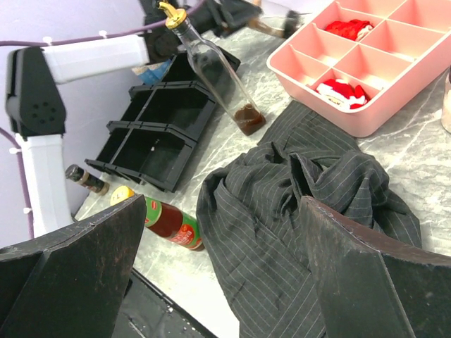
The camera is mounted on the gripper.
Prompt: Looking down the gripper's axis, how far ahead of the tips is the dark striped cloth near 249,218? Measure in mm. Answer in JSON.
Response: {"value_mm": 135}

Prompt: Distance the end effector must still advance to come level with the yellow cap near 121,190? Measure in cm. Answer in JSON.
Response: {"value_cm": 13.6}

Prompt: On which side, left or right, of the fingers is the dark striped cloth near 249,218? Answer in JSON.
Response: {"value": "right"}

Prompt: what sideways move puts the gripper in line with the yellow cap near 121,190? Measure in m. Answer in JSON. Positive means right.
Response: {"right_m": -0.146}

